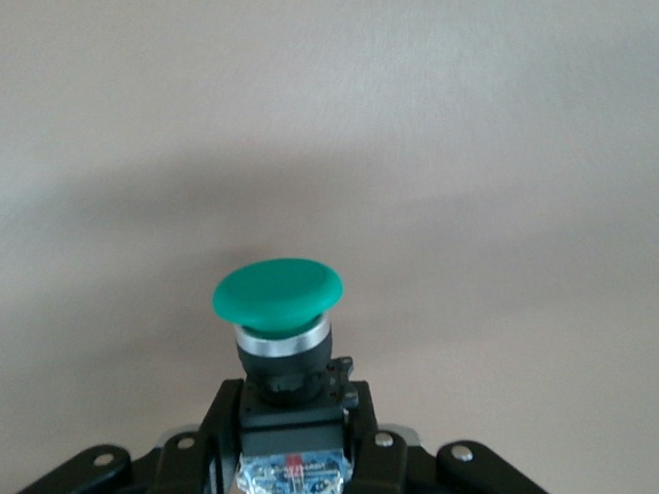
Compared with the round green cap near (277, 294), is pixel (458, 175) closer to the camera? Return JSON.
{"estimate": false}
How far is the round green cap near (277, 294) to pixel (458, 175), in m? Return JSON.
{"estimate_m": 0.130}
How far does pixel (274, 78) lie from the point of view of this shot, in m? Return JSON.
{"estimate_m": 0.204}
